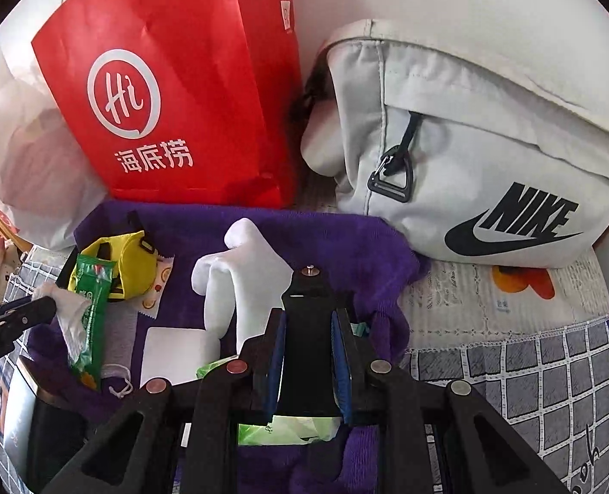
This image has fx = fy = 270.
Between the spot at pixel x=454, y=290 and the spot at pixel x=373, y=407, the one more in the foreground is the spot at pixel x=373, y=407.
Between the spot at pixel x=445, y=53 and the spot at pixel x=196, y=206, the one more in the foreground is the spot at pixel x=445, y=53.
Between the spot at pixel x=288, y=124 and the spot at pixel x=392, y=380, the one more in the foreground is the spot at pixel x=392, y=380.
The camera is separated from the spot at pixel x=392, y=121 by 0.15 m.
From the spot at pixel x=288, y=124 to the spot at pixel x=445, y=53 it is 0.14 m.
